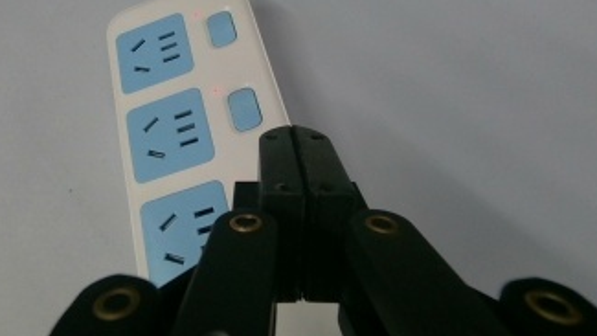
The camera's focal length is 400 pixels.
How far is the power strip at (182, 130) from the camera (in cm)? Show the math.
Real size ≈ 7.0 cm
Edge pixels: (119, 139), (285, 116)
Size in pixels = √((285 − 119)² + (139 − 116)²) = 168 px
Distance = focal length × real size / size in pixels = 400 × 7.0 / 168 = 16.7 cm
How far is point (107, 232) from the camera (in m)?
0.184
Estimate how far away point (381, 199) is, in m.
0.163
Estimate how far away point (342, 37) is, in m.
0.195
